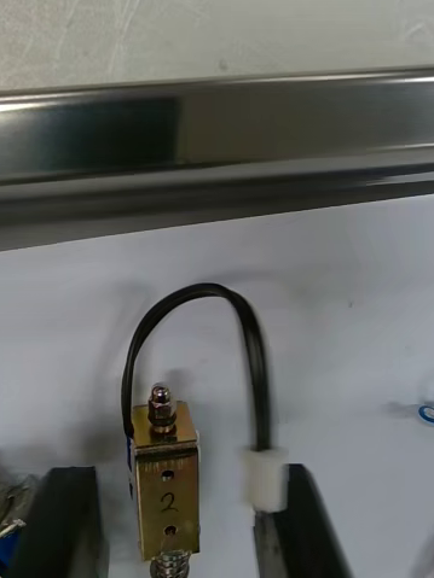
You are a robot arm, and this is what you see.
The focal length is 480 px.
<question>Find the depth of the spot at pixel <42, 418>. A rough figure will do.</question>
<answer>~106 mm</answer>
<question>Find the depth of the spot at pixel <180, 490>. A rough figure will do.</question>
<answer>~103 mm</answer>
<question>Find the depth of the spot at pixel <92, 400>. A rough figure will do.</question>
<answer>~107 mm</answer>
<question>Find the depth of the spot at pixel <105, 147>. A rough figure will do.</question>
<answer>~63 mm</answer>
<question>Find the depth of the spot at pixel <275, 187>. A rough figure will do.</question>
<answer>~100 mm</answer>
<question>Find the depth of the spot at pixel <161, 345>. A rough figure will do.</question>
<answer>~107 mm</answer>
